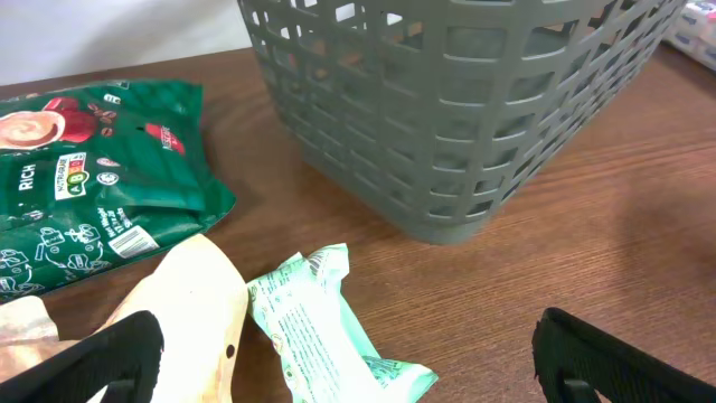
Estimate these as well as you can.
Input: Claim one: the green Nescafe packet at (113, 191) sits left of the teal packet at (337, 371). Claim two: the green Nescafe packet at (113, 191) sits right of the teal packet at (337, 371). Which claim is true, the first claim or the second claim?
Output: the first claim
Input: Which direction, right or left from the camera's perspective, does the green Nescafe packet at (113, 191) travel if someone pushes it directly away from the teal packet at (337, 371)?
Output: left
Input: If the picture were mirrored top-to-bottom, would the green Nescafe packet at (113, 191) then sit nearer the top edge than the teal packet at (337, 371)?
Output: no
